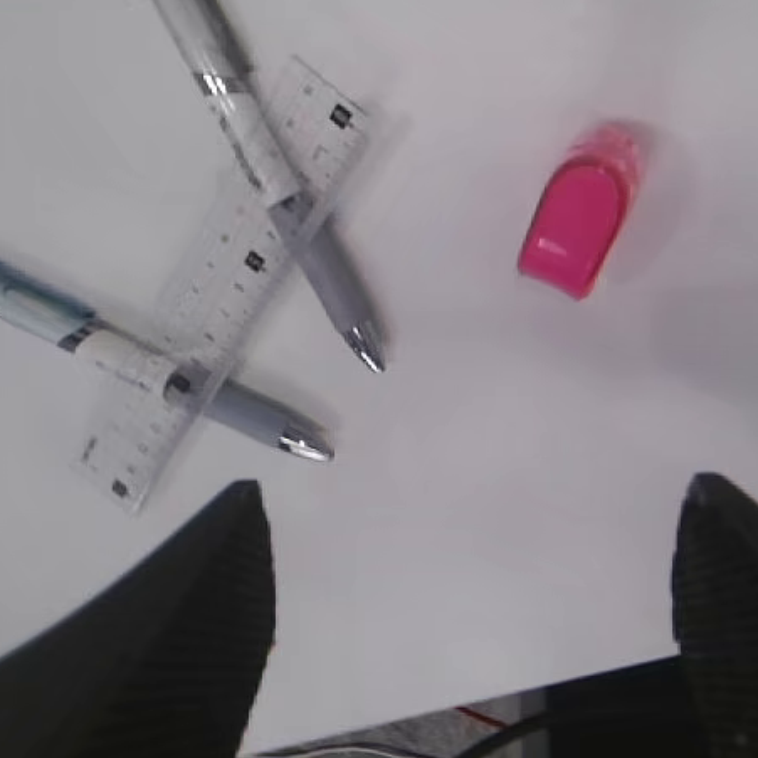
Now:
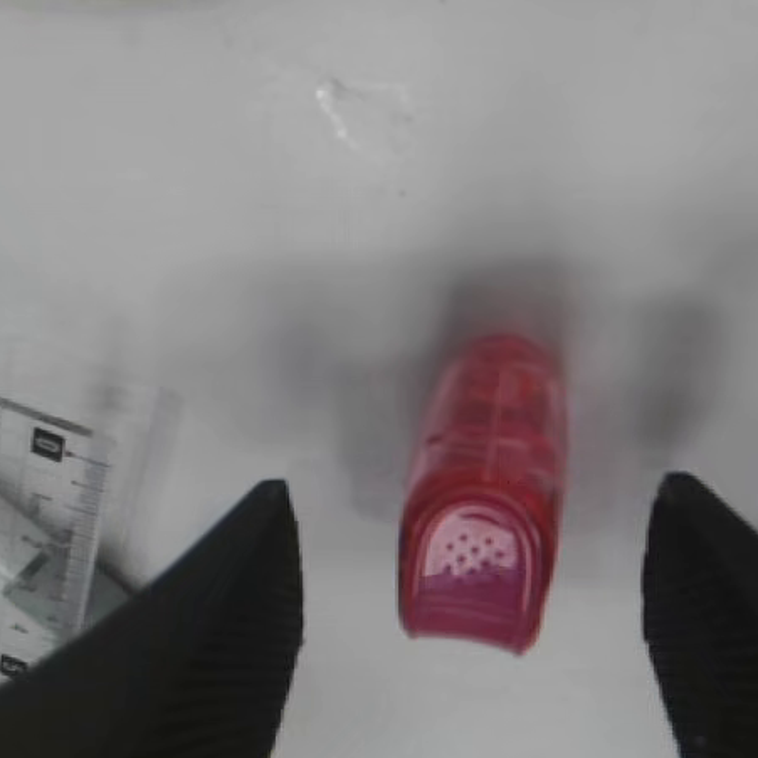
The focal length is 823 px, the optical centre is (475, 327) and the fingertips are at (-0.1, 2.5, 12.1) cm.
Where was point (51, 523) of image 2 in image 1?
[320, 168]
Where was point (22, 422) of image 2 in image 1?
[331, 98]
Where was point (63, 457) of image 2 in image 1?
[346, 126]
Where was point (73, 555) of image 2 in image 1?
[324, 192]
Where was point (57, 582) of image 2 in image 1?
[308, 209]
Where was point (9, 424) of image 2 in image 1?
[323, 96]
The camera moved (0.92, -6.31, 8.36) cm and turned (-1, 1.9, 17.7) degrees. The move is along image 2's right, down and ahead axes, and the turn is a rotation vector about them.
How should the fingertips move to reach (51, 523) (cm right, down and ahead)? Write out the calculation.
Same point in image 1: (320, 168)
Lens distortion: small
Without the rotation = (320, 168) rotated by (1, -1.9, -17.7) degrees = (248, 212)
Parallax in y = 212 - 523 = -311 px
Pixels from centre = 212 - 327 = -115 px
Depth = (focal length · move down - pixels from centre · move ahead) / parallax = (823 · (-6.31) - (-115) · 8.36) / (-311) = (-5193.13 - (-961.4)) / (-311) = -4231.73 / (-311) = 13.6 cm
Right of the camera = (x - centre x) · depth / focal length = (51 - 475) · 13.6 / 823 = -7.0 cm
Down from the camera = (y - centre y) · depth / focal length = (523 - 327) · 13.6 / 823 = 3.2 cm
From the fingertips = (right, down, depth) - fingertips = (-7.0, 3.2, 13.6) - (-0.1, 2.5, 12.1) = (-6.9, 0.7, 1.5) cm
Would closing now pinch that exact spot? no
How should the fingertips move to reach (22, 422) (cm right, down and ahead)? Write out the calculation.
Same point in image 1: (331, 98)
Lens distortion: small
Without the rotation = (331, 98) rotated by (1, -1.9, -17.7) degrees = (236, 140)
Parallax in y = 140 - 422 = -282 px
Pixels from centre = 140 - 327 = -187 px
Depth = (focal length · move down - pixels from centre · move ahead) / parallax = (823 · (-6.31) - (-187) · 8.36) / (-282) = (-5193.13 - (-1563.32)) / (-282) = -3629.81 / (-282) = 12.9 cm
Right of the camera = (x - centre x) · depth / focal length = (22 - 475) · 12.9 / 823 = -7.1 cm
Down from the camera = (y - centre y) · depth / focal length = (422 - 327) · 12.9 / 823 = 1.5 cm
From the fingertips = (right, down, depth) - fingertips = (-7.1, 1.5, 12.9) - (-0.1, 2.5, 12.1) = (-7.0, -1.0, 0.8) cm
Would closing now pinch that exact spot? no
